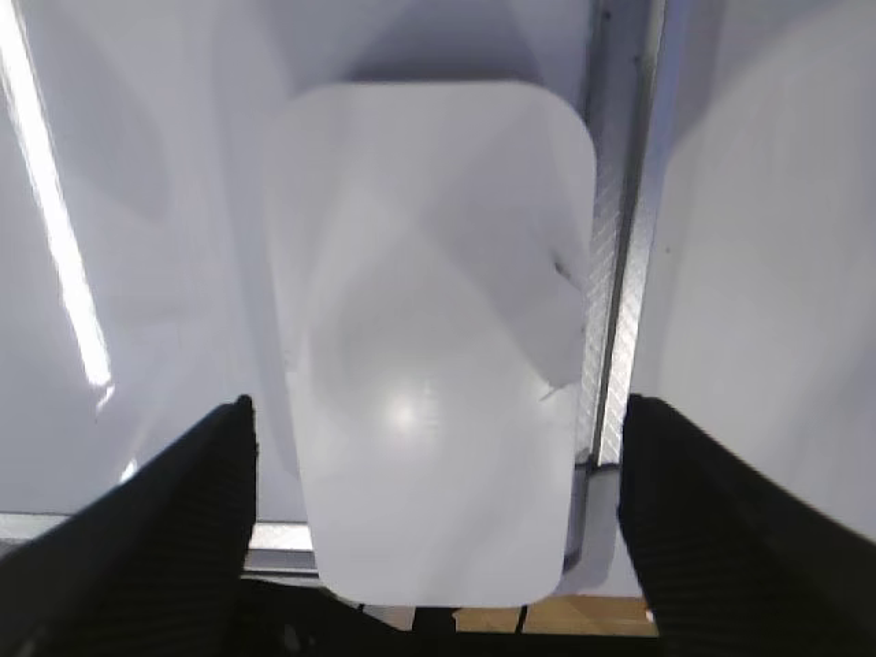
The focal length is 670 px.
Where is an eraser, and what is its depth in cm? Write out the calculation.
Pixel: (431, 344)
Opposite edges: (285, 343), (582, 343)
Size in pixels = 582 - 285 = 297 px
Real size ≈ 5.9 cm
Depth = focal length * real size / size in pixels = 670 * 5.9 / 297 = 13.3 cm
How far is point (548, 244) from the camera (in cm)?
12.5
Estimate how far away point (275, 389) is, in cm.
18.0
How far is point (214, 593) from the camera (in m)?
0.095
